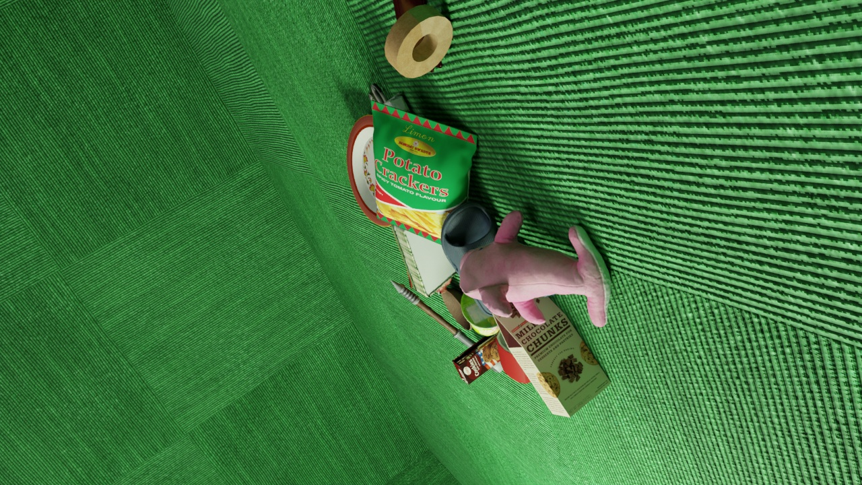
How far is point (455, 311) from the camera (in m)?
1.447
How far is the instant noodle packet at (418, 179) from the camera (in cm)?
106.0
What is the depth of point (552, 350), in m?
1.016
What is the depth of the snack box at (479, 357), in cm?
128.6
